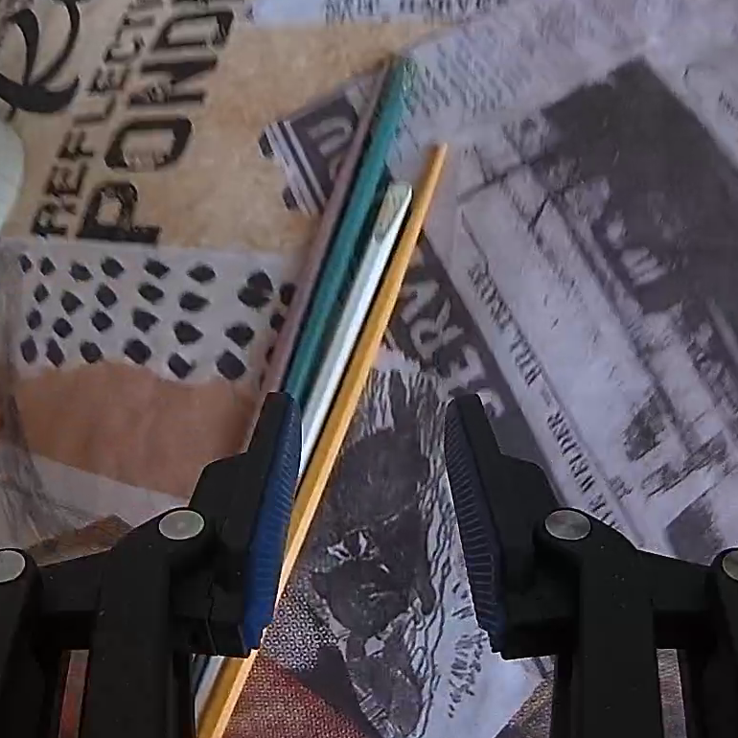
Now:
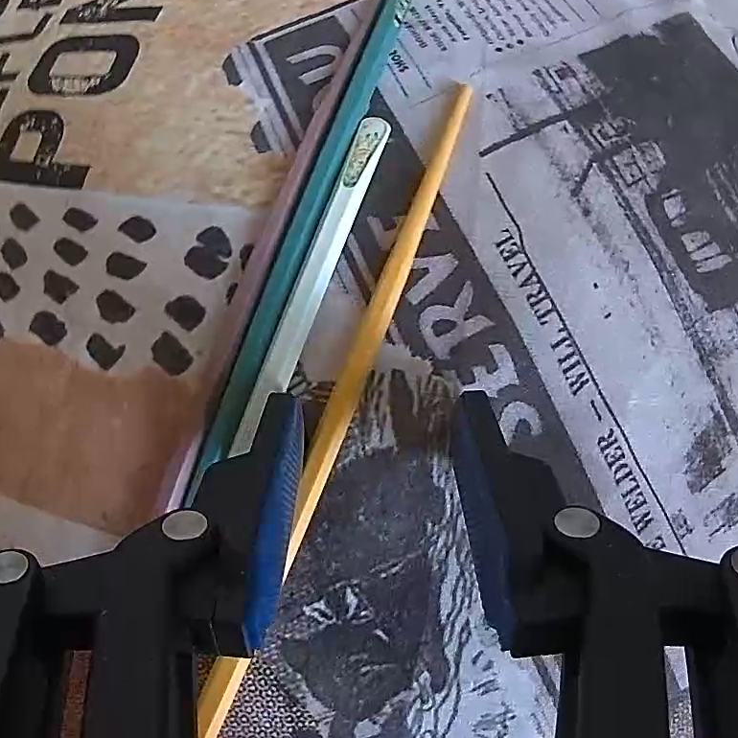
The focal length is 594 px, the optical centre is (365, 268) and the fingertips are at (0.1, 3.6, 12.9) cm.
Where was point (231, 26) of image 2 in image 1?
[263, 107]
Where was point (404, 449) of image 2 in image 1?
[400, 428]
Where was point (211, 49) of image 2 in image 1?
[249, 127]
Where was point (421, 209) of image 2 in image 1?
[406, 245]
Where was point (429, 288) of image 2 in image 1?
[418, 308]
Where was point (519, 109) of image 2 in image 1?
[488, 161]
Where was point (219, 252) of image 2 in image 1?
[263, 290]
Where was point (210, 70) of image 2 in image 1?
[249, 145]
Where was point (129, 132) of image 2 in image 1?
[190, 198]
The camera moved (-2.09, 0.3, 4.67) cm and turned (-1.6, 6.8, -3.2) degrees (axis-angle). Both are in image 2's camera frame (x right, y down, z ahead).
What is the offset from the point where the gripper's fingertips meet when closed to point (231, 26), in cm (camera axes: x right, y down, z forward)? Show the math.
Match in image 1: (263, 107)
Lens distortion: too large to triangulate
Depth ≈ 17.1 cm
Right of the camera ≈ -4.2 cm
Down from the camera ≈ -7.5 cm
Offset = (right, down, depth) - fingertips = (-4.2, -7.5, 17.1) - (0.1, 3.6, 12.9) = (-4.3, -11.1, 4.2) cm
Would the fingertips close on that exact spot? no
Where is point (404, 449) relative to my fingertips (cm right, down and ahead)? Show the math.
Match in image 1: (400, 428)
Lens distortion: small
Corrected for the turn = (400, 428) rotated by (1.6, -6.8, 3.2) degrees = (321, 410)
Disparity in x = 321 - 404 = -83 px
Pixels from centre = 321 - 365 = -44 px
Depth = (focal length * move right - pixels from centre * move ahead) / disparity = (594 * (-2.09) - (-44) * 4.67) / (-83) = (-1241.46 - (-205.48)) / (-83) = -1035.98 / (-83) = 12.5 cm
Right of the camera ≈ 0.9 cm
Down from the camera ≈ 4.0 cm
Offset = (right, down, depth) - fingertips = (0.9, 4.0, 12.5) - (0.1, 3.6, 12.9) = (0.8, 0.4, -0.4) cm
Would the fingertips close on that exact spot? yes
